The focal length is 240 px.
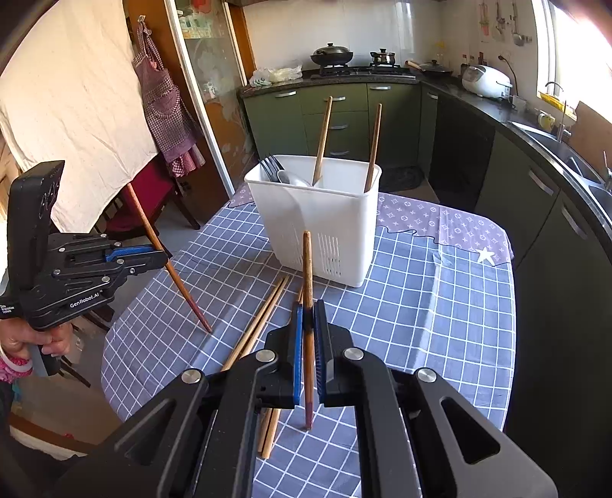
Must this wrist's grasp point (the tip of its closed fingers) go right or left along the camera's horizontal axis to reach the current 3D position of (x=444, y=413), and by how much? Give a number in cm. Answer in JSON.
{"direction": "right", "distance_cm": 3.9}

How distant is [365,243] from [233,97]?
5.212 ft

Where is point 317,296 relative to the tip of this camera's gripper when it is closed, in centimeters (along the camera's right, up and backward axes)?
(1.7, -2.3, -19.1)

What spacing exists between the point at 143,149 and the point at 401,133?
1.711 metres

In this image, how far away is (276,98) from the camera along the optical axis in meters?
1.388

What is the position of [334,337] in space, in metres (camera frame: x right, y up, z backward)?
(0.013, -0.034, -0.091)

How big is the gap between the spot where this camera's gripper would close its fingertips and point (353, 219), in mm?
123

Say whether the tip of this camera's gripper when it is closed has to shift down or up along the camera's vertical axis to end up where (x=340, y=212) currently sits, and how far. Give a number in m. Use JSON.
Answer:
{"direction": "up", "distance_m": 0.075}

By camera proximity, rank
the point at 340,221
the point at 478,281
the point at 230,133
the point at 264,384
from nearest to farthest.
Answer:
the point at 264,384 < the point at 340,221 < the point at 478,281 < the point at 230,133

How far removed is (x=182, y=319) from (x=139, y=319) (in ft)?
0.346

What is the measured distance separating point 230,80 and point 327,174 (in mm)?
1574

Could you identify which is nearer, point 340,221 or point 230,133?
point 340,221

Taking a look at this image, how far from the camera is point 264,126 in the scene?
5.153 ft

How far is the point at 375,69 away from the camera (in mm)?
1306

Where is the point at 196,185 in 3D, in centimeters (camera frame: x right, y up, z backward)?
(-70.3, 44.1, -138.0)

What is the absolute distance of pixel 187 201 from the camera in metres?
1.557

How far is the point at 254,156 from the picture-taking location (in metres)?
1.727

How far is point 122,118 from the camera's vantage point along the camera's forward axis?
73.8cm

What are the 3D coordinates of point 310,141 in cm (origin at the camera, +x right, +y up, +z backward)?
(4.6, 84.1, -165.4)

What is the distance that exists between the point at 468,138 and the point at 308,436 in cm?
124.7

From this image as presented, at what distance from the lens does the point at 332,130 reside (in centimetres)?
155.9

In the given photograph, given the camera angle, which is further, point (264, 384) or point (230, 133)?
point (230, 133)

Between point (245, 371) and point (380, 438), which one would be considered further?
point (245, 371)

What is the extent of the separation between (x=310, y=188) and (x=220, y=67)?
1525 mm

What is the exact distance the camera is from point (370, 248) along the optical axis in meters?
0.286

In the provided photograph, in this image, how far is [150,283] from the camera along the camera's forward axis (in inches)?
15.37

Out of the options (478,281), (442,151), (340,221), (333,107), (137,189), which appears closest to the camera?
(340,221)
